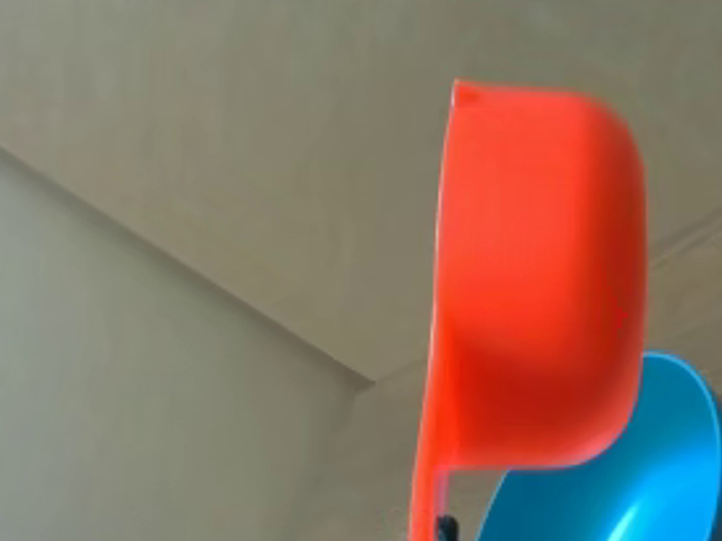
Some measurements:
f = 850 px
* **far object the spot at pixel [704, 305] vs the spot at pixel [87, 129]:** The spot at pixel [87, 129].
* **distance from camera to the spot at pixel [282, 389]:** 1.098 m.
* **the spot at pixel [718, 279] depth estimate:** 0.541 m.
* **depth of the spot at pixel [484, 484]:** 0.678 m.
